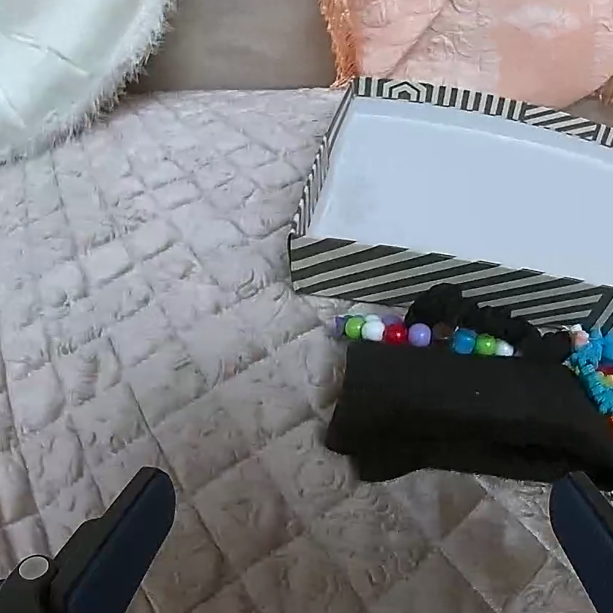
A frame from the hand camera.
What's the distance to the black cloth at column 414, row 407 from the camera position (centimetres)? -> Somewhere near 15.1 cm.
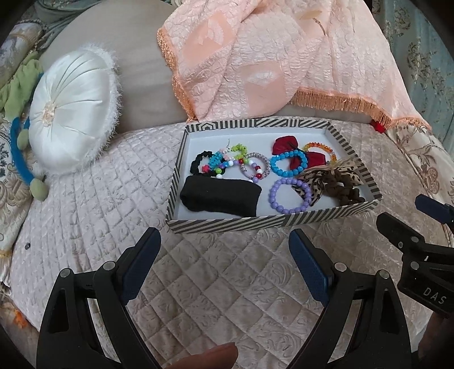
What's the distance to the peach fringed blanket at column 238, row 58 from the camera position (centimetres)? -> Somewhere near 34.0 cm.
